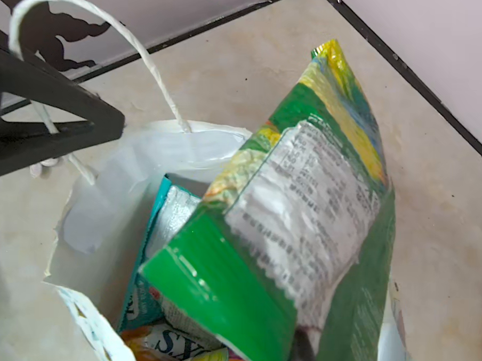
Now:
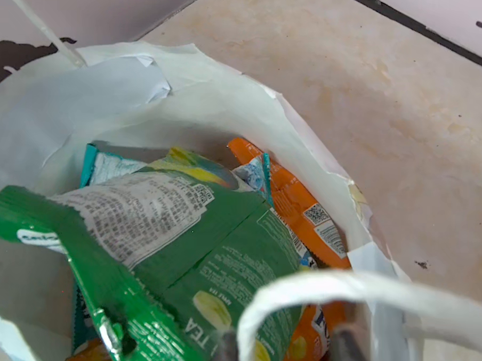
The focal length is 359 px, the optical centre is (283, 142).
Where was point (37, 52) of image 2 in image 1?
[91, 30]
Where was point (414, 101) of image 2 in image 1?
[417, 171]
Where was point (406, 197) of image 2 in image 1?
[393, 258]
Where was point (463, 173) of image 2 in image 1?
[444, 248]
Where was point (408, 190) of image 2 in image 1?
[396, 251]
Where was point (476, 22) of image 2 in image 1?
out of view
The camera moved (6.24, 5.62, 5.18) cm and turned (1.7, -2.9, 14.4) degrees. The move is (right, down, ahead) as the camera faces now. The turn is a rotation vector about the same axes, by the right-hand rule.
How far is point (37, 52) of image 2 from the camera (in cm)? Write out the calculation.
In image 1: (91, 30)
Lens distortion: small, but non-square pixels can throw off triangulation
Depth by eye ≈ 56.7 cm
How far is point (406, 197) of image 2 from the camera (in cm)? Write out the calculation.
In image 1: (393, 258)
Lens distortion: small, but non-square pixels can throw off triangulation
Depth by eye ≈ 42.6 cm
